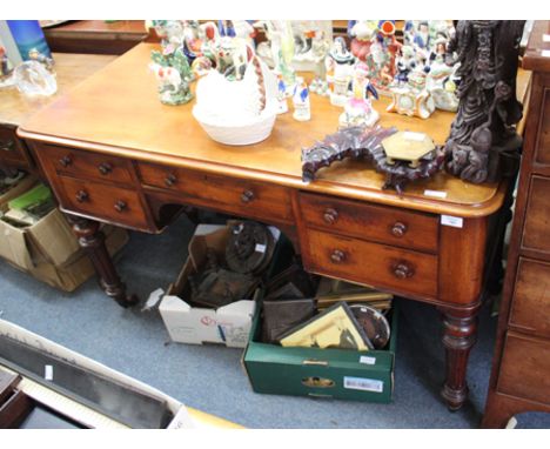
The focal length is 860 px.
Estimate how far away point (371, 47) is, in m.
2.436
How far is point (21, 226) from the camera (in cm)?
312.4
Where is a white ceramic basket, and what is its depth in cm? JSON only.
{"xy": [239, 129], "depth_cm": 229.7}
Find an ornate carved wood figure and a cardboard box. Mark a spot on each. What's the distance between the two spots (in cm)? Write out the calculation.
Ornate carved wood figure: at (484, 98), depth ≈ 199.5 cm
Cardboard box: at (321, 369), depth ≈ 256.7 cm
Gap across the image ≈ 80.5 cm
Depth gap = 256.7 - 199.5 = 57.2 cm
Distance = √(gap across the image² + depth gap²) = √(80.5² + 57.2²) = 98.8 cm
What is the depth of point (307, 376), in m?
2.614
